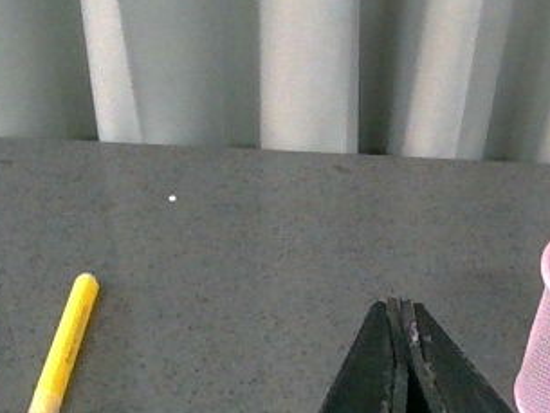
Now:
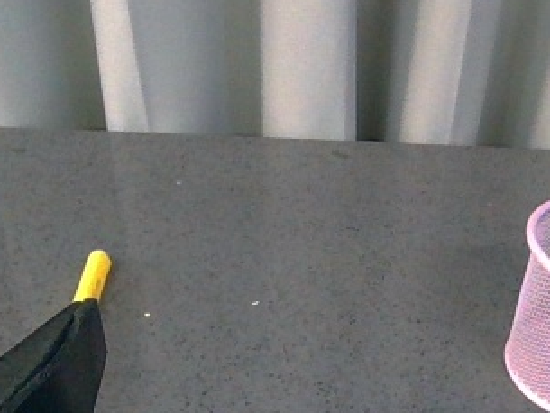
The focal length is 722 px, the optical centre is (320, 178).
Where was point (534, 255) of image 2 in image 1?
[549, 291]
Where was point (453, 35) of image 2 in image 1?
[460, 45]
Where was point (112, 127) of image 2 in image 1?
[104, 136]
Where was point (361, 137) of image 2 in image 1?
[363, 150]
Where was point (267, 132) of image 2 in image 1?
[265, 143]
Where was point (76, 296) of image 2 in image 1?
[61, 325]
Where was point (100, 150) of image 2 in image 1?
[90, 162]
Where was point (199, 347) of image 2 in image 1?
[190, 381]
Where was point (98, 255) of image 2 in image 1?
[85, 278]
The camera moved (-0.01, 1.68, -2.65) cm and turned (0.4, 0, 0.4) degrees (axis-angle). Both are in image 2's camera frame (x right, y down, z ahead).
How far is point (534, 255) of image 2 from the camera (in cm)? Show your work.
Same point in image 1: (549, 291)
Lens distortion: small
Without the rotation = (549, 291) rotated by (-0.4, 0, -0.4) degrees = (550, 295)
Parallax in y = 295 - 255 = 40 px
Pixels from centre = 295 - 178 = 117 px
Depth = (focal length * move down - pixels from centre * move ahead) / parallax = (722 * 1.68 - 117 * (-2.65)) / 40 = (1212.96 - (-310.05)) / 40 = 1523.01 / 40 = 38.1 cm
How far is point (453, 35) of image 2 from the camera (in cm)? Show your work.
Same point in image 1: (460, 45)
Lens distortion: small
Without the rotation = (460, 45) rotated by (-0.4, 0, -0.4) degrees = (459, 49)
Parallax in y = 49 - 35 = 14 px
Pixels from centre = 49 - 178 = -129 px
Depth = (focal length * move down - pixels from centre * move ahead) / parallax = (722 * 1.68 - (-129) * (-2.65)) / 14 = (1212.96 - 341.85) / 14 = 871.11 / 14 = 62.2 cm
